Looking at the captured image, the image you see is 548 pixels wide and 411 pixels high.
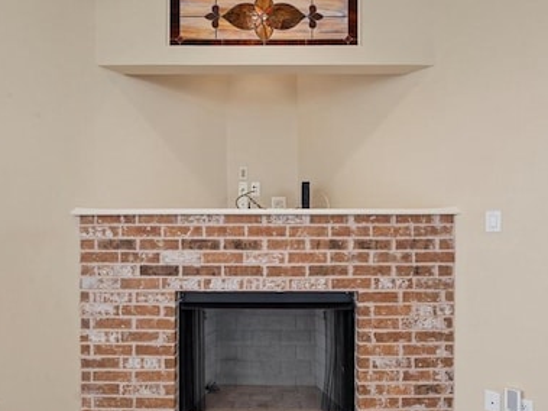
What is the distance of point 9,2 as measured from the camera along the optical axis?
2.08 meters

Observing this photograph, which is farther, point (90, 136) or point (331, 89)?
point (331, 89)

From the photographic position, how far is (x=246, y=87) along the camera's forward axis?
3259 millimetres

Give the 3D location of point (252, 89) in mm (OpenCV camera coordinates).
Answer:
(-168, -854, 3274)

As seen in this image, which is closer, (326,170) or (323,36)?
(323,36)

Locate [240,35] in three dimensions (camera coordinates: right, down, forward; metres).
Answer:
(-0.19, -0.93, 2.45)

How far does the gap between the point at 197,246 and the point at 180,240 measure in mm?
96

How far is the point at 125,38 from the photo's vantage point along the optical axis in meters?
2.39

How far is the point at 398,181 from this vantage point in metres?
2.57

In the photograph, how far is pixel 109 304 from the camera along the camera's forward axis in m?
2.21

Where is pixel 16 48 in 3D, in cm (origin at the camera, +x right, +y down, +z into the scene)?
(-124, -75, 209)

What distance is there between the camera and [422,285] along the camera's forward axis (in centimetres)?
228

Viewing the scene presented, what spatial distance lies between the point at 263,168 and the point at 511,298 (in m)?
1.82

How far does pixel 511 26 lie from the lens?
7.15ft

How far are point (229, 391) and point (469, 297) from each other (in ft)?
4.72

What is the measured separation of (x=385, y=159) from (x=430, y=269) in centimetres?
73

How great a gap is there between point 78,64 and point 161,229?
3.24ft

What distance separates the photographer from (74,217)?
7.38 ft

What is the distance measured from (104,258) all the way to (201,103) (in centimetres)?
130

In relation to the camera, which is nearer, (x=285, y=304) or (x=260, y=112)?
(x=285, y=304)

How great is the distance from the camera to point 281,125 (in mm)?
3295
